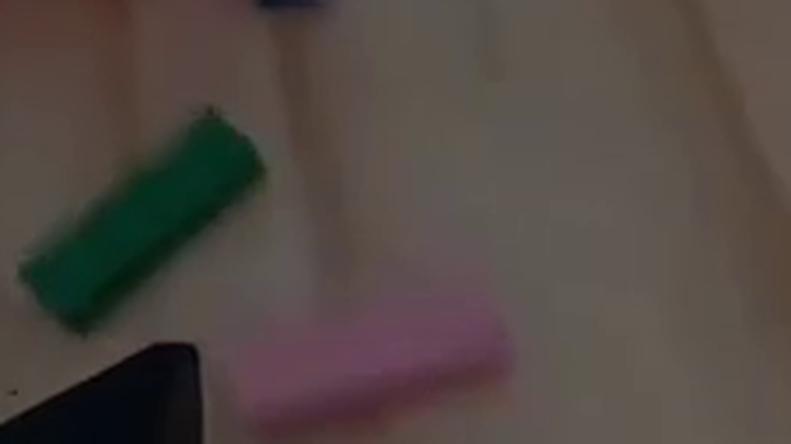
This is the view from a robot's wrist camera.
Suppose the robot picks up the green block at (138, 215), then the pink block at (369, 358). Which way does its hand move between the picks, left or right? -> right
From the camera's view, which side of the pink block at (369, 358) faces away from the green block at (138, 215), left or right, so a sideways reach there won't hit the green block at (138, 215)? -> right
